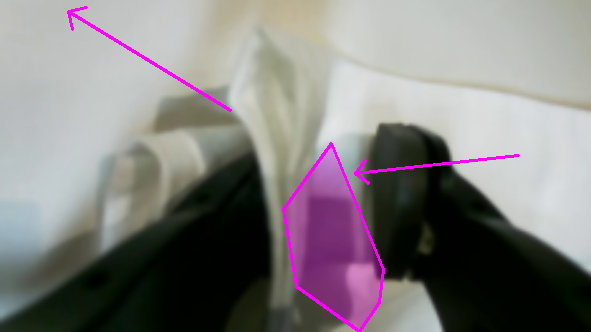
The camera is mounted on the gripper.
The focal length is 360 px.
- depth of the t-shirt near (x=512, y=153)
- I'd say 0.158 meters.
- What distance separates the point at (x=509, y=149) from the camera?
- Depth: 0.157 meters.
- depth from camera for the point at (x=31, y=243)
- Its depth is about 0.113 meters.
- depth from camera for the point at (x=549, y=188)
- It's roughly 0.165 meters from the lens.
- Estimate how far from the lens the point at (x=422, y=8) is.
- Close to 0.138 meters.
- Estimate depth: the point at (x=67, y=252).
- Its depth is about 0.115 meters.
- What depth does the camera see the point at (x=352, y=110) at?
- Its depth is about 0.131 meters.
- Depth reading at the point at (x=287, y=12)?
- Depth: 0.126 meters.
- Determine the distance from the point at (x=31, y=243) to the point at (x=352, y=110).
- Looks like 0.106 meters.
